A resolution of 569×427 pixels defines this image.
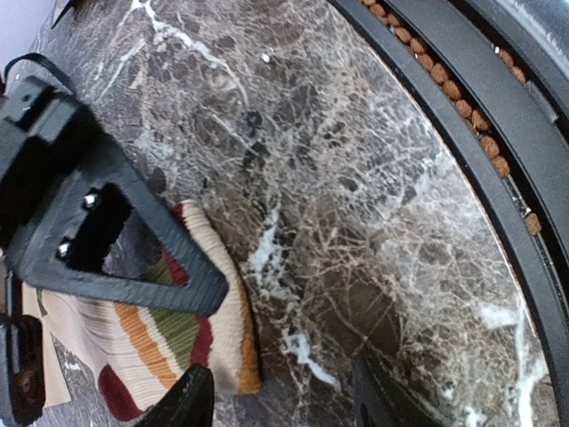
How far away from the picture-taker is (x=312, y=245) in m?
0.12

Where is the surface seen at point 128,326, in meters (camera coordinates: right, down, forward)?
(-0.080, 0.060, 0.144)

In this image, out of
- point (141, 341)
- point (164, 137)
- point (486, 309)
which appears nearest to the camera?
point (486, 309)

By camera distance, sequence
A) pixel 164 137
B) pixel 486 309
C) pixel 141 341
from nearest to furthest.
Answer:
pixel 486 309 → pixel 141 341 → pixel 164 137

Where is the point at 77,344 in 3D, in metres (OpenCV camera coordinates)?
(-0.148, 0.097, 0.179)

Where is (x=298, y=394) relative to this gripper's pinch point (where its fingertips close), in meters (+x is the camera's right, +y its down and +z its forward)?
(0.006, 0.021, 0.019)

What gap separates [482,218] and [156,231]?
0.12 m

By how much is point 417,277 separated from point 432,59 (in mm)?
86

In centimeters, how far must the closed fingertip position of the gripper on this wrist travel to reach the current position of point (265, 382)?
3.4

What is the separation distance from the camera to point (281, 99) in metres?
0.13

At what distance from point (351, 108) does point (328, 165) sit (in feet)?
0.08

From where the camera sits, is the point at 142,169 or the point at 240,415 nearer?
the point at 240,415

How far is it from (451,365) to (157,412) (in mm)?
94

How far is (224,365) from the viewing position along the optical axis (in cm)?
10.7

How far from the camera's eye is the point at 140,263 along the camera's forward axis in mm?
163

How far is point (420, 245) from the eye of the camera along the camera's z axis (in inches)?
3.79

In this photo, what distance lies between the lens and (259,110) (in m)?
0.13

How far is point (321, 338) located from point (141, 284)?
0.07 m

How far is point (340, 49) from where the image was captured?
11.6cm

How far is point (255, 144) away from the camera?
132 mm

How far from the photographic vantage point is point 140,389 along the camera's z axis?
0.14 m

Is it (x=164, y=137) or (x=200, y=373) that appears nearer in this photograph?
(x=200, y=373)

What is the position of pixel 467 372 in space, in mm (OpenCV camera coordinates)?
(66, 55, 83)

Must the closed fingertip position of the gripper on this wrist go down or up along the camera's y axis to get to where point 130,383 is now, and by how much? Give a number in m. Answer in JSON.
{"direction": "down", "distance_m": 0.046}

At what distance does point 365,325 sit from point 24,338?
145 mm

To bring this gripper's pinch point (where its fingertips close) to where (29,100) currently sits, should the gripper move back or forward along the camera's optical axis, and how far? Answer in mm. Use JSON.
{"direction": "back", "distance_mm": 20}

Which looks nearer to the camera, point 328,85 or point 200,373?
point 200,373
